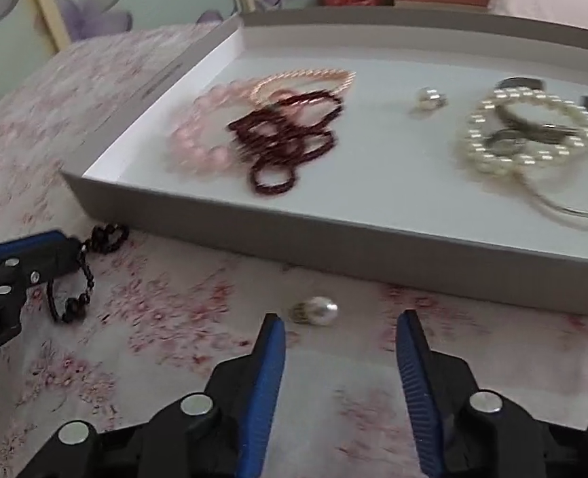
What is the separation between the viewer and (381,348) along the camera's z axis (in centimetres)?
14.1

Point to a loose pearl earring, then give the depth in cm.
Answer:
(314,311), 14.8 cm

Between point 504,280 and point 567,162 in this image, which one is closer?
point 504,280

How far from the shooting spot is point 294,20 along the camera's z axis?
29.9 cm

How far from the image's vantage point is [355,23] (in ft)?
0.921

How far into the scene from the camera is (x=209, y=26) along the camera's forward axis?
412 mm

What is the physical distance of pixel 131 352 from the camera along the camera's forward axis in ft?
0.528

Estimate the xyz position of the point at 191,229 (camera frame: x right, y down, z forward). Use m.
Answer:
(-0.045, -0.004, 0.181)

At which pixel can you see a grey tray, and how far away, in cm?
(410,264), 13.8 cm

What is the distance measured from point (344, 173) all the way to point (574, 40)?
7.66 inches

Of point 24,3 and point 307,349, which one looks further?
point 24,3

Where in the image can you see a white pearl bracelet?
(518, 132)

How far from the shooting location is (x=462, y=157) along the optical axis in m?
0.192

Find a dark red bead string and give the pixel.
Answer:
(285, 144)

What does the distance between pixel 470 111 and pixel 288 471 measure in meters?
0.203

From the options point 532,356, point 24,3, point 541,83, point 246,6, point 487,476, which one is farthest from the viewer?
point 246,6

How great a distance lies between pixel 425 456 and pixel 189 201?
127mm

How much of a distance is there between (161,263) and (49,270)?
5.6 centimetres

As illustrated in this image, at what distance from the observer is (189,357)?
15.5cm

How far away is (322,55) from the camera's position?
0.292 meters

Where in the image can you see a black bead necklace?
[77,288]

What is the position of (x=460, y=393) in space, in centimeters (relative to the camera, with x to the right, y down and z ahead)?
(3.2, 3.1, 7.5)

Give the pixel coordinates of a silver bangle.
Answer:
(586, 199)
